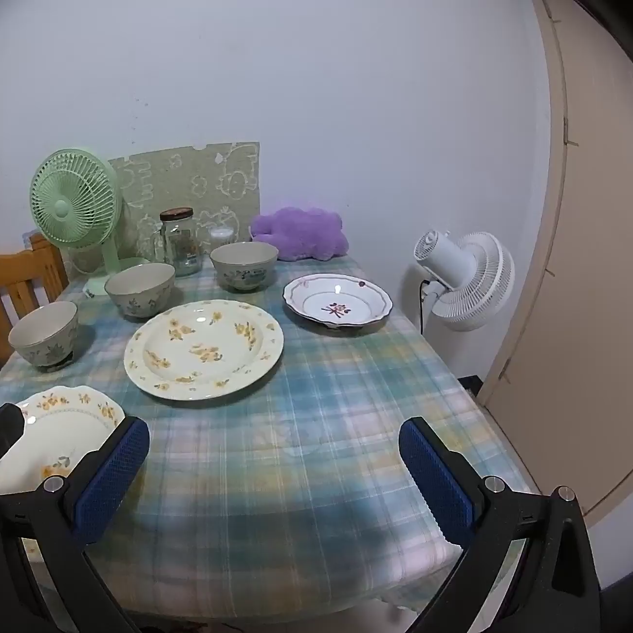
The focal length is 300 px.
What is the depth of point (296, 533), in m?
0.204
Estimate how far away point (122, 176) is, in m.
0.583
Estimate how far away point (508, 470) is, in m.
0.221
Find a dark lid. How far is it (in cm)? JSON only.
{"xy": [182, 212], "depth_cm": 54.8}
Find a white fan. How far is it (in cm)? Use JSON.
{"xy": [472, 273], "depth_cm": 62.0}
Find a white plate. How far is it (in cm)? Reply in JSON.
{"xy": [198, 350], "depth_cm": 39.7}
